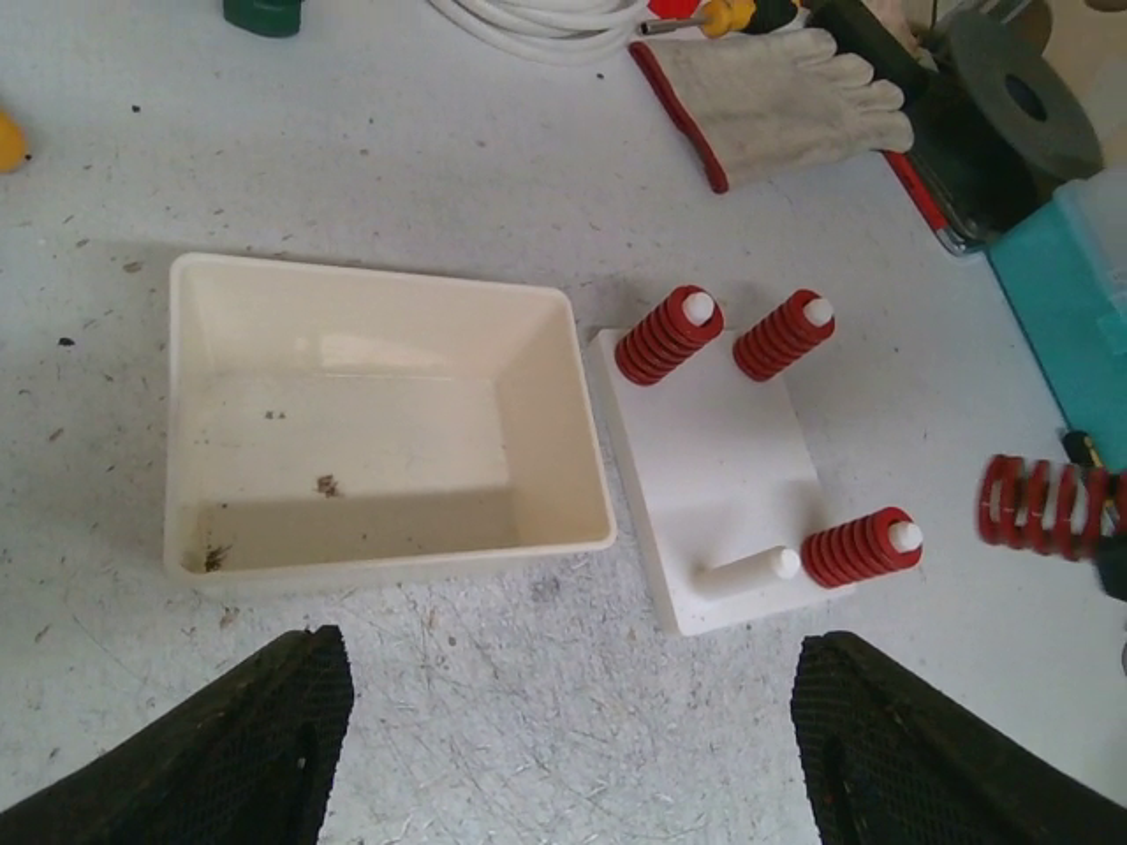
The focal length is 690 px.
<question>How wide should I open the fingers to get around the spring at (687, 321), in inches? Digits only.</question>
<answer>1.1</answer>
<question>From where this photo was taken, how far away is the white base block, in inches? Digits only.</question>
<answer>14.3</answer>
